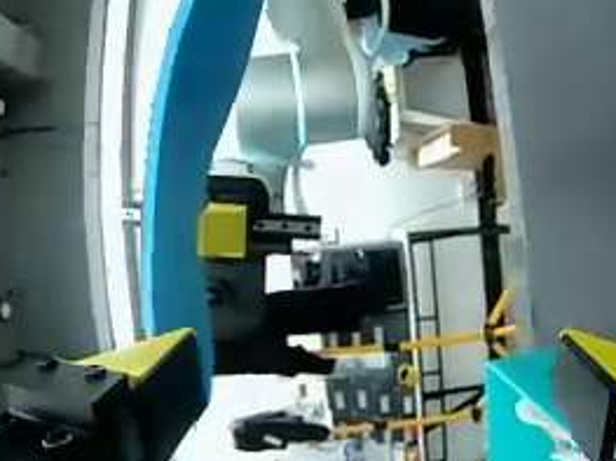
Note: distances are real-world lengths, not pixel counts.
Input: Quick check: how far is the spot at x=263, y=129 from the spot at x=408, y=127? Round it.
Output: 2.4 m
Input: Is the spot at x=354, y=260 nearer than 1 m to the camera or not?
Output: nope
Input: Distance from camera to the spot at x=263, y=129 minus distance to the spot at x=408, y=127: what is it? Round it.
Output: -2.3 m
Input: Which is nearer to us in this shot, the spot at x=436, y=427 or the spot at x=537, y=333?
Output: the spot at x=537, y=333
